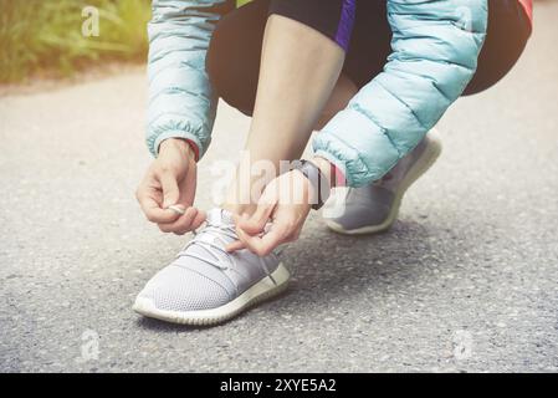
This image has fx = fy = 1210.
Depth comparison between the jacket cuff at (178, 134) and the spot at (15, 238): which is farther?
That would be the spot at (15, 238).
From the camera, how far is the white rubber sole at (220, 311)? Give it in meters.
Close to 1.66 m.
what is distance between the white rubber sole at (220, 311) and the wristwatch at (313, 180)
Give it in meters.
It comes to 0.22 m.
ok so the spot at (522, 250) and the spot at (323, 72), which one is further away from the camera in this shot
Looks like the spot at (522, 250).
What's the distance to the wristwatch from the camera position? Give it in meters.
Somewhere near 1.62 m.
I'm checking: the grey sneaker at (211, 279) further than 0.83 m from the camera? True or false?
True.
How far into the scene is the spot at (440, 322), counting from the camera? Give it in meters.
Looks like 1.69 m.
What's the straight distance from the grey sneaker at (211, 279) over to the spot at (15, 238)? Give it in meters.
I'd say 0.52 m.
